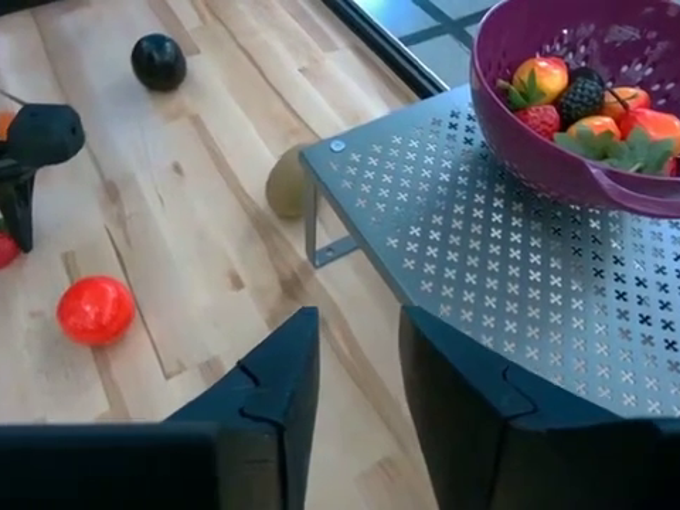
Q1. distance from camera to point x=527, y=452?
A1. Approximately 55 millimetres.

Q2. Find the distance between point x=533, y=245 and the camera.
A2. Approximately 266 millimetres.

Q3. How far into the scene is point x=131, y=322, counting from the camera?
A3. Approximately 358 millimetres.

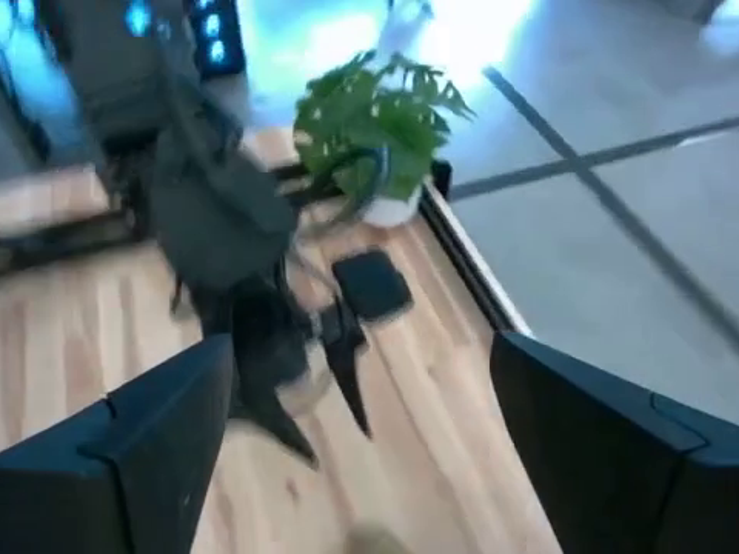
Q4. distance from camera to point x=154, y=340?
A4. Approximately 579 millimetres.

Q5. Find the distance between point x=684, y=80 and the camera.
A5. Approximately 2478 millimetres.

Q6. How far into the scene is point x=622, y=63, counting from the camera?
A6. Approximately 2554 millimetres.

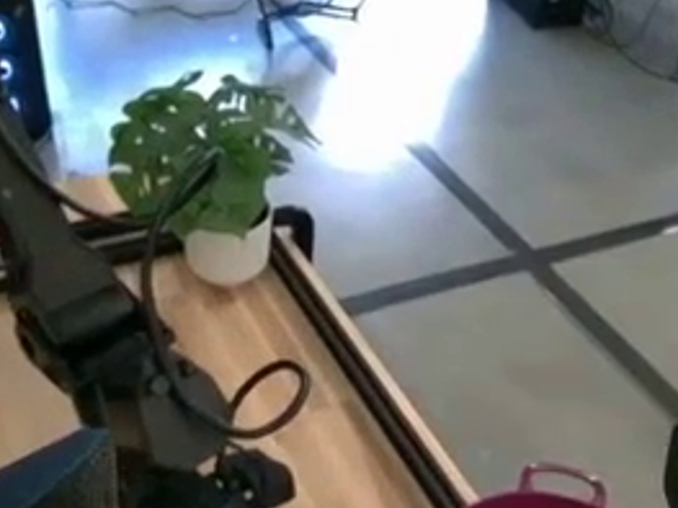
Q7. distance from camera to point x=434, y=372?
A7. Approximately 2041 millimetres.

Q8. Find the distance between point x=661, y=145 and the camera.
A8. Approximately 3025 millimetres.

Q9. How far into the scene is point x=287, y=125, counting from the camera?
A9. Approximately 837 millimetres.

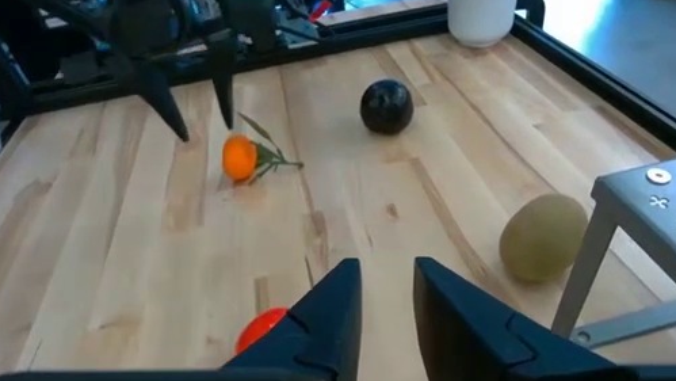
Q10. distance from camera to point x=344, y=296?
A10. Approximately 82 millimetres.

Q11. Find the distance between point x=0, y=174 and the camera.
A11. Approximately 538 millimetres.

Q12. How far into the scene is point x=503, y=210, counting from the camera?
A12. Approximately 376 millimetres.

